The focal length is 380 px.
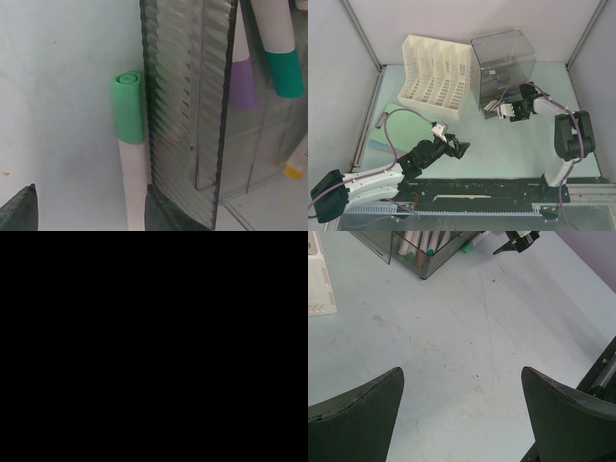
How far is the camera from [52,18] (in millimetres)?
134

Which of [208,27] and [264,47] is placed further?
[264,47]

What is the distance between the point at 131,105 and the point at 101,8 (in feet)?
0.132

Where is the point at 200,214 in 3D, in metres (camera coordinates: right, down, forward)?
(0.018, 0.039, 0.151)

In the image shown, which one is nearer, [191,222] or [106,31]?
[191,222]

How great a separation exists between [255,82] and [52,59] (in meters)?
0.099

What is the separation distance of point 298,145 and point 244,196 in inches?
1.70

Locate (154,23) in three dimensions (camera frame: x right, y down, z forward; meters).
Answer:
(0.000, -0.032, 0.138)

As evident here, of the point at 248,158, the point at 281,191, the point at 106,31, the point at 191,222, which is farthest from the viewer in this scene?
the point at 281,191

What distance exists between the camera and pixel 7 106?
0.140 meters

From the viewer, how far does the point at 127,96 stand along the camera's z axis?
6.17 inches

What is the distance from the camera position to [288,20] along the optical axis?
0.543ft

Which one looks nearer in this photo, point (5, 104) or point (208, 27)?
point (208, 27)

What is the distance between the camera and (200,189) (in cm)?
14.5

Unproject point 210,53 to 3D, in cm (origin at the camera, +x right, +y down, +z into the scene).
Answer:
(1.5, -1.7, 11.1)

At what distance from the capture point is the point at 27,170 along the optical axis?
16.0 centimetres

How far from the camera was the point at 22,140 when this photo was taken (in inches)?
5.96

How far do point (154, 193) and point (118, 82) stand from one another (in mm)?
51

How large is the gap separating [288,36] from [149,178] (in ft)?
0.289

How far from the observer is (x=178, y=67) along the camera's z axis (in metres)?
0.131

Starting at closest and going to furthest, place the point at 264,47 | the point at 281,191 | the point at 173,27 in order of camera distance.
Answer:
the point at 173,27 < the point at 264,47 < the point at 281,191

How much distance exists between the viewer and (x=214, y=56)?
11.1cm
